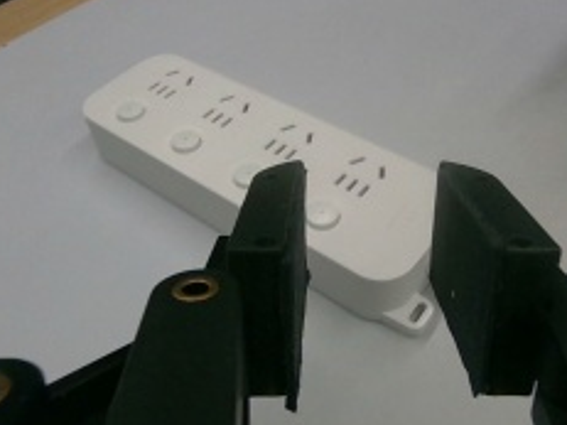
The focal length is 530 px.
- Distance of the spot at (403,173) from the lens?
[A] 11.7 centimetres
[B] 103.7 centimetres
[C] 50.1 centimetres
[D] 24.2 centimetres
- [D]
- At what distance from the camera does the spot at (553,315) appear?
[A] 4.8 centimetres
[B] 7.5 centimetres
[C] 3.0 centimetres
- [B]
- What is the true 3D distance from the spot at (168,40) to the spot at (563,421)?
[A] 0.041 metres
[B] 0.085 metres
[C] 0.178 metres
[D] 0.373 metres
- [D]
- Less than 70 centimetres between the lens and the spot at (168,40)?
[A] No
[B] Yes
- [B]
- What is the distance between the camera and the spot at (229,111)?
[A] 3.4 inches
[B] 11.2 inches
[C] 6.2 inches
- [B]
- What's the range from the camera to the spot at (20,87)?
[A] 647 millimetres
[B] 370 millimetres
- [B]
